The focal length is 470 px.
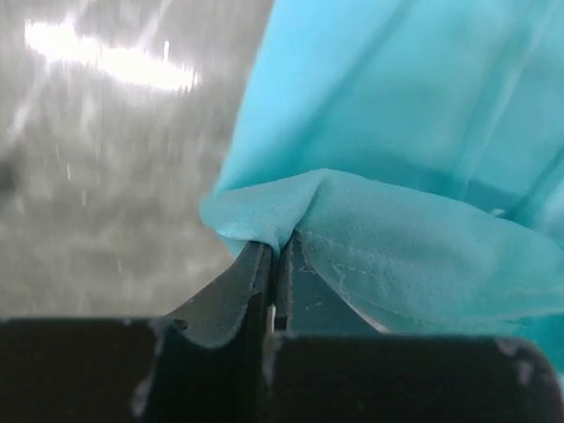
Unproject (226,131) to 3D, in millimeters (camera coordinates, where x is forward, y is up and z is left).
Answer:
(229, 39, 27)

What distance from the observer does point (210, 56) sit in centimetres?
21.2

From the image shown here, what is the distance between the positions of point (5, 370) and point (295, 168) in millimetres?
191

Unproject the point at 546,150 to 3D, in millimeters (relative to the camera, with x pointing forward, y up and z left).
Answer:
(227, 31, -133)

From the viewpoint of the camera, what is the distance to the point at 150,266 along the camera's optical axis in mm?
267

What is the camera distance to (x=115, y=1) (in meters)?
0.201

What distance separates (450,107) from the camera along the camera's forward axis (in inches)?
8.46

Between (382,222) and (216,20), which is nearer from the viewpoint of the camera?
(382,222)

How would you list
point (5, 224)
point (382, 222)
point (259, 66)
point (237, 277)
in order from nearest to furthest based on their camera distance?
1. point (237, 277)
2. point (382, 222)
3. point (259, 66)
4. point (5, 224)

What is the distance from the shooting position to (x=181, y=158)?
0.236 metres

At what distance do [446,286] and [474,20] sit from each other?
0.392 feet

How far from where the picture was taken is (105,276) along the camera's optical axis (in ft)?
0.886

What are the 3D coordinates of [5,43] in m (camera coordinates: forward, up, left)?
(0.210, 0.076, 0.125)

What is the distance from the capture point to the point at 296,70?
0.201m

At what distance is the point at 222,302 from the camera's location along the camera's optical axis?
89 mm

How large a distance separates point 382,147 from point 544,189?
9.0 cm

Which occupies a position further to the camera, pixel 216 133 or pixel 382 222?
pixel 216 133

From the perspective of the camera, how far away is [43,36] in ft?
0.684

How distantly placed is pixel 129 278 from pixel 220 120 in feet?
0.358

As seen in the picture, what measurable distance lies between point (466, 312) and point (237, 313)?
109 millimetres

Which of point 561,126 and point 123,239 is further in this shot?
point 123,239

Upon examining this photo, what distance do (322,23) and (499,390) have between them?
18.7cm

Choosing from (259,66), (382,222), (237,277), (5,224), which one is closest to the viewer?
(237,277)
